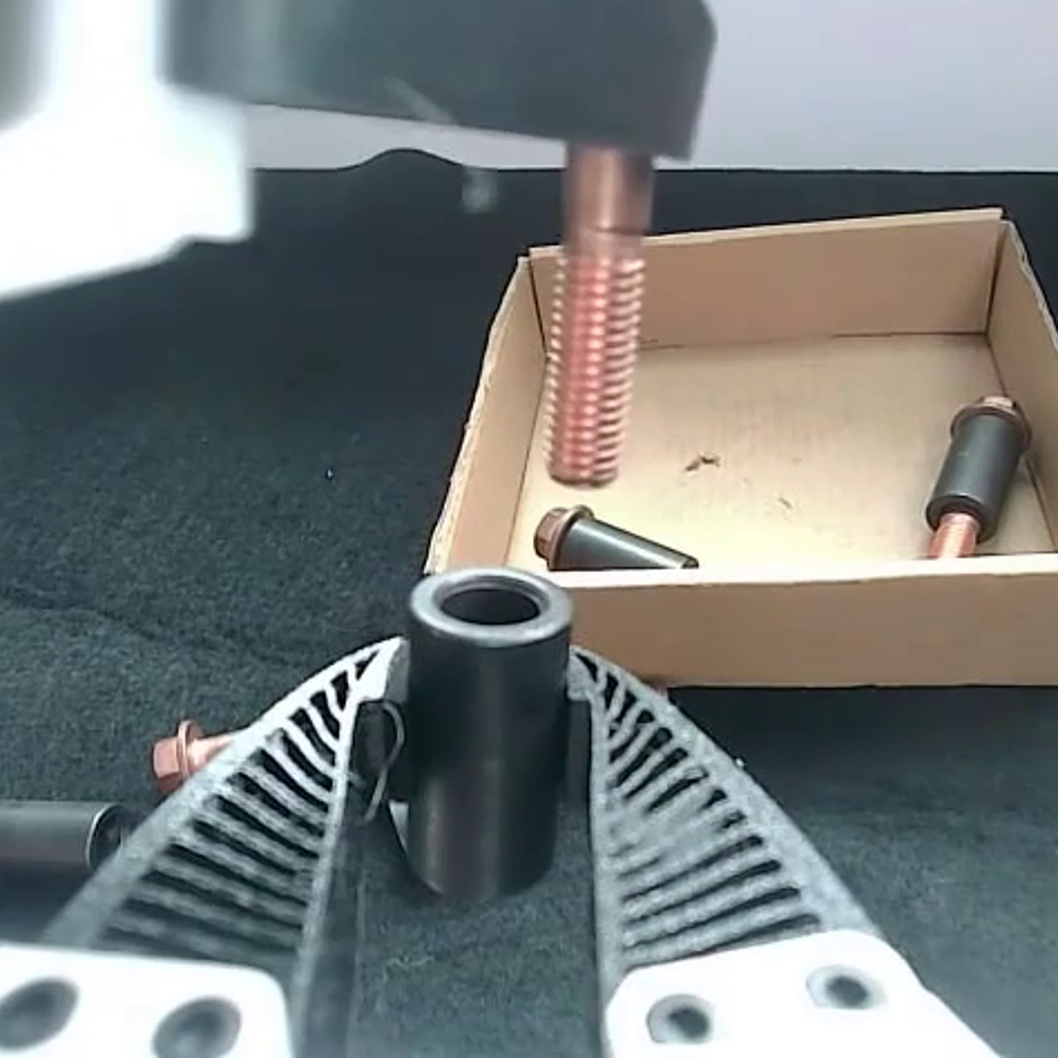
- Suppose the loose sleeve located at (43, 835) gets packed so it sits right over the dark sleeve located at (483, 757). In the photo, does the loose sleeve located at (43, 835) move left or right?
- right
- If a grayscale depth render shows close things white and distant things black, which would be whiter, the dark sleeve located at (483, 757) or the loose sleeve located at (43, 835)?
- the dark sleeve
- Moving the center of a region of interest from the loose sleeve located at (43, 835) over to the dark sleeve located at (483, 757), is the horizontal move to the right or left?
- right
